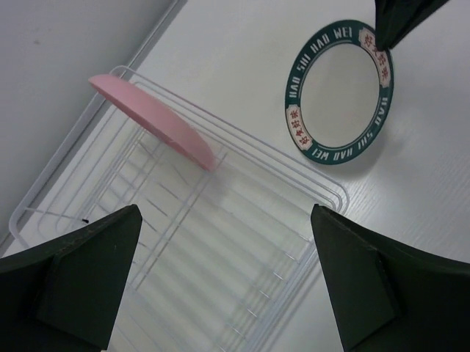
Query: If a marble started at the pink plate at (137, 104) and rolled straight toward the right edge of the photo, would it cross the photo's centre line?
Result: Yes.
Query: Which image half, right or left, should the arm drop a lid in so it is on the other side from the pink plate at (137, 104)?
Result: Right.
